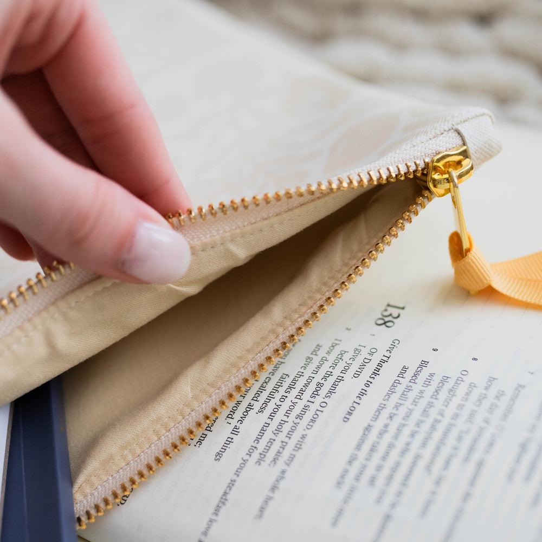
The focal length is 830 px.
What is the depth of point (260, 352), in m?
0.17
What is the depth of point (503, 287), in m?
0.18
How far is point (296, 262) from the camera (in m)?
0.19
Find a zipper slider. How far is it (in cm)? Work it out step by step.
Position in the image: (450, 183)
Opposite edges: (444, 152), (464, 257)
Size in pixels = √((464 − 444)² + (257 − 152)²) = 107 px
Physical size ≈ 2.2 cm
Depth = focal length × physical size / size in pixels = 830 × 2.2 / 107 = 17.1 cm
